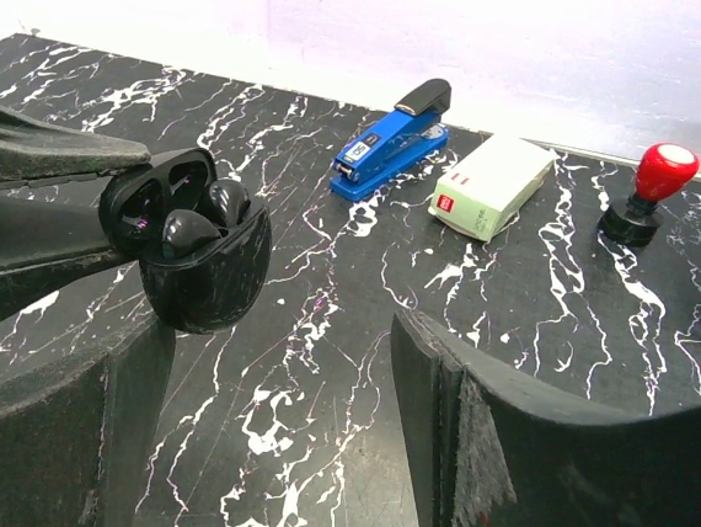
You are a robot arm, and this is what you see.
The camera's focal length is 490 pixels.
- Sorting the tiny black earbud seen at (188, 230) and the blue stapler by pixel row counted from the top, largest first, which ends up first in the list: the blue stapler or the tiny black earbud seen at (188, 230)?
- The tiny black earbud
- Which appears later when sweeping across the photo from right to left, the tiny black earbud seen at (188, 230) or the blue stapler?
- The tiny black earbud
- From the middle of the image, which direction, right or left, should a sideways sweep go so that it reaches the border having never met the white box seen at (486, 187)?
- Left
- With the camera turned upside down around its lens axis, which side of the tiny black earbud seen at (188, 230) would the blue stapler be on, right or left?
- Left
- Sweeping a ruler's edge bottom-to-top across the picture, which object does it meet first, the blue stapler or the tiny black earbud seen at (188, 230)?
- The tiny black earbud
